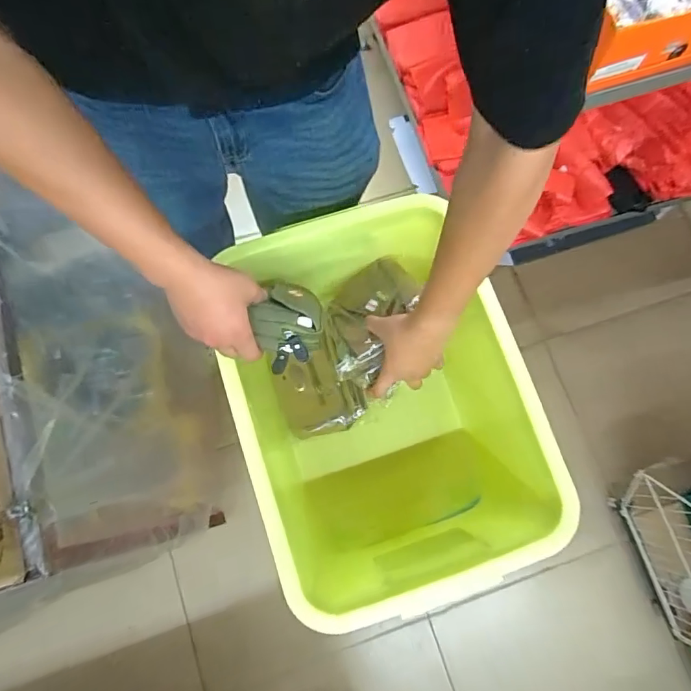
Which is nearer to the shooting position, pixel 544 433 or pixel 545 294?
pixel 544 433

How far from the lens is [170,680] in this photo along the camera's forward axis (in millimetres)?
1283

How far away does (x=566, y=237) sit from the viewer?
4.922 feet

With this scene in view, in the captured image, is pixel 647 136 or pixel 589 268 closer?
pixel 647 136

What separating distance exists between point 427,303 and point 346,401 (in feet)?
1.15

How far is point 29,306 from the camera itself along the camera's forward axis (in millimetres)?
657

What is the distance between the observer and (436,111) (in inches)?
49.73

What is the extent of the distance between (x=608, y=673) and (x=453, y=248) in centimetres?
142.3

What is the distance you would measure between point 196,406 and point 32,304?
0.47 m

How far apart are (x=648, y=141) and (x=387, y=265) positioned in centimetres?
109.6

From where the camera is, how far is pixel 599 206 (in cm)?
130.1

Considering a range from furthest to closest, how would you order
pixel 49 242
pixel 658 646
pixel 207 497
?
pixel 658 646 > pixel 207 497 > pixel 49 242

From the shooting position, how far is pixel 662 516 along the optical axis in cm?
107.4

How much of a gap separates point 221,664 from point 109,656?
41.6 centimetres

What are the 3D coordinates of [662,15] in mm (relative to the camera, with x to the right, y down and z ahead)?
(461, -474, 676)

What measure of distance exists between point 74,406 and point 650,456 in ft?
5.31

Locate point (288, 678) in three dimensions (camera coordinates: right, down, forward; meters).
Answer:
(-0.147, 0.872, 1.151)

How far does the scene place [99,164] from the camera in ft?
1.33

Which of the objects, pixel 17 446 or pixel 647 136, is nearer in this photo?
pixel 17 446

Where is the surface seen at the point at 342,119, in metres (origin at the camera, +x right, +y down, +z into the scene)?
(-0.002, -0.294, 0.622)

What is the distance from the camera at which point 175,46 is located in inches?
19.08

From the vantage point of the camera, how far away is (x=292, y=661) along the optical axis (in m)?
1.18

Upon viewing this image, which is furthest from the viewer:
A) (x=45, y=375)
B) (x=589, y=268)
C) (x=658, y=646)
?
(x=589, y=268)
